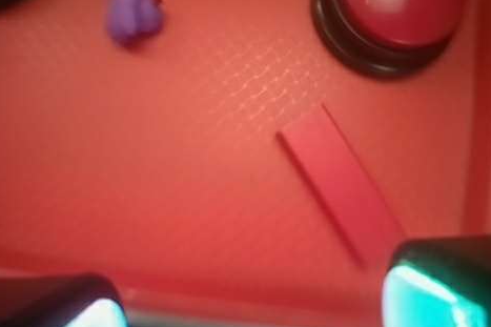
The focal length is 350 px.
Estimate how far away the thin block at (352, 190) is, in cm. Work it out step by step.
Actual size ≈ 3.0 cm
Edge pixels: (325, 208), (370, 179)
Size in pixels = √((370 - 325)² + (208 - 179)²) = 54 px
Distance = focal length × actual size / size in pixels = 350 × 3.0 / 54 = 19.4 cm
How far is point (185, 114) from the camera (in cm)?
19.8
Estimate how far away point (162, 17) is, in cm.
19.8
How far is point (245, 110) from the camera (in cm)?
19.9
